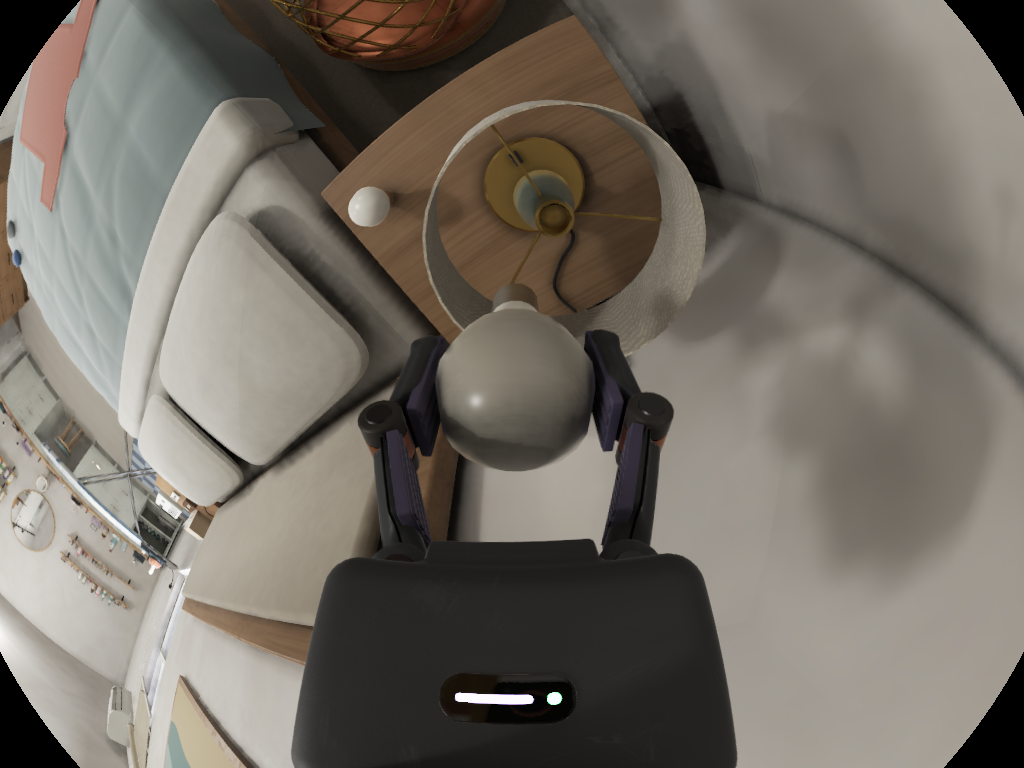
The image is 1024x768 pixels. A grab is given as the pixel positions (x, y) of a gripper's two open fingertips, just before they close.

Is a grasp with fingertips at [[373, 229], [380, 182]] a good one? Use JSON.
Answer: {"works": true}

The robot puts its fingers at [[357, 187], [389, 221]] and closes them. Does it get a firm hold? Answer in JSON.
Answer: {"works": true}

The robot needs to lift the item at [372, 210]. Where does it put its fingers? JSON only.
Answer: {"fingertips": [[362, 181], [383, 229]]}

